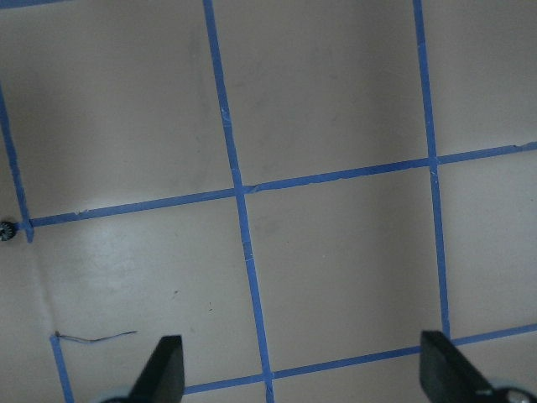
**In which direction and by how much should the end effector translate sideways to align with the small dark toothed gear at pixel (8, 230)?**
31.2 cm to the left

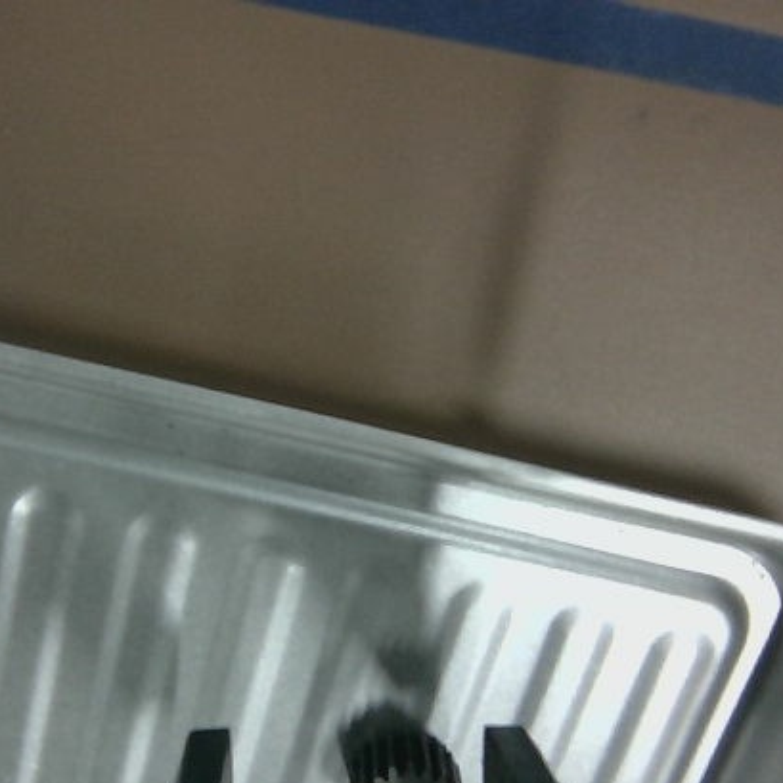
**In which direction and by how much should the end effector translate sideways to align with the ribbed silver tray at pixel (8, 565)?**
6.2 cm to the left

